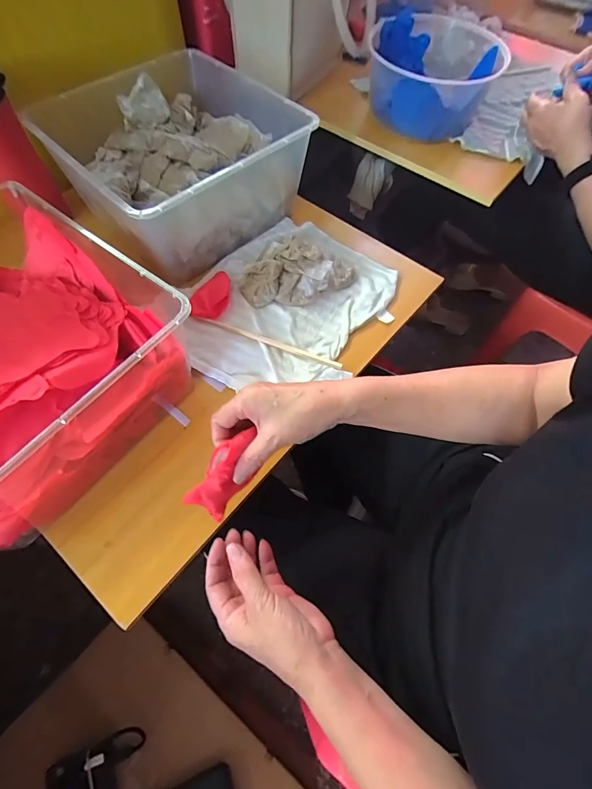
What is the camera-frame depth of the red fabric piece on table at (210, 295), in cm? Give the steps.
Opposite edges: (191, 315), (231, 281)
Physical size across the view ~ 7.3 cm
Apparent size = sqrt((231 - 191)**2 + (315 - 281)**2) = 52 px
Focal length ~ 380 px
Depth = focal length * physical size / apparent size = 380 * 7.3 / 52 = 53.3 cm
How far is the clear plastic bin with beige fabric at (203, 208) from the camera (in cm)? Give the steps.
Opposite edges: (119, 72), (252, 240)
Physical size across the view ~ 31.9 cm
Apparent size = sqrt((252 - 119)**2 + (240 - 72)**2) = 214 px
Depth = focal length * physical size / apparent size = 380 * 31.9 / 214 = 56.6 cm
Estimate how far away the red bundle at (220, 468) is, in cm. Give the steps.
Opposite edges: (254, 426), (204, 508)
Physical size across the view ~ 9.0 cm
Apparent size = sqrt((254 - 204)**2 + (508 - 426)**2) = 96 px
Depth = focal length * physical size / apparent size = 380 * 9.0 / 96 = 35.6 cm
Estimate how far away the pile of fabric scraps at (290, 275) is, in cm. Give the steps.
Opposite edges: (248, 302), (341, 260)
Physical size across the view ~ 14.7 cm
Apparent size = sqrt((341 - 248)**2 + (302 - 260)**2) = 102 px
Depth = focal length * physical size / apparent size = 380 * 14.7 / 102 = 54.8 cm
